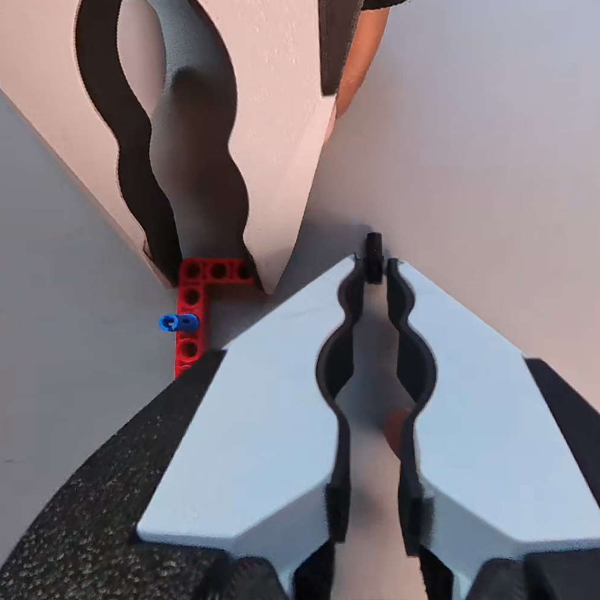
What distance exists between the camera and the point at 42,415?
16.4cm

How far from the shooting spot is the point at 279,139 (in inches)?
4.41

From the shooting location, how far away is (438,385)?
84 mm

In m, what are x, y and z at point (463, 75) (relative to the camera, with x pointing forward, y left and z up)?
(0.153, -0.055, 0.074)

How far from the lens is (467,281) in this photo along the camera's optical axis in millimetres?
149

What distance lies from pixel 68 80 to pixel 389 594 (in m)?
0.161

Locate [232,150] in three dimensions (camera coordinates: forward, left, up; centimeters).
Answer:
(11.5, 1.4, 3.4)

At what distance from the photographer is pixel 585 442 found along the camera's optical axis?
7.0cm

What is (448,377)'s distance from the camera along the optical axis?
8.6cm

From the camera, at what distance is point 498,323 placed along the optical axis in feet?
0.481

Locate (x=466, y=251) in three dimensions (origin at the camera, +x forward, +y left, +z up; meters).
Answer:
(0.149, -0.055, 0.016)

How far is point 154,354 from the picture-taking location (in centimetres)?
16.1

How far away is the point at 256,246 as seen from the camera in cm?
13.2
